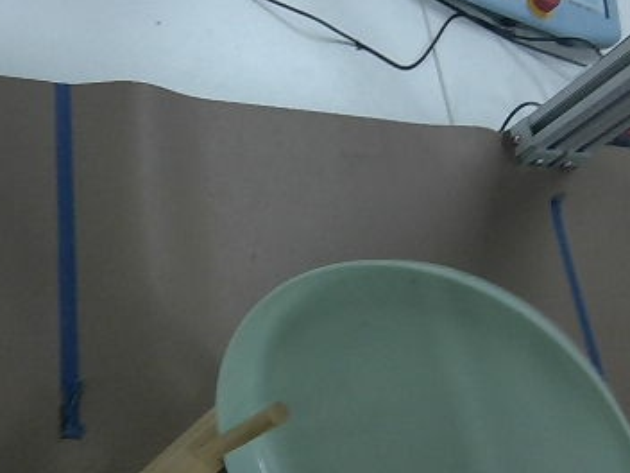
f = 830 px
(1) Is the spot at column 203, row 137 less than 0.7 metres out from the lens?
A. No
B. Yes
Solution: B. Yes
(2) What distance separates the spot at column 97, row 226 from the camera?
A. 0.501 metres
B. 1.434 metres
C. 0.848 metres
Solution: A. 0.501 metres
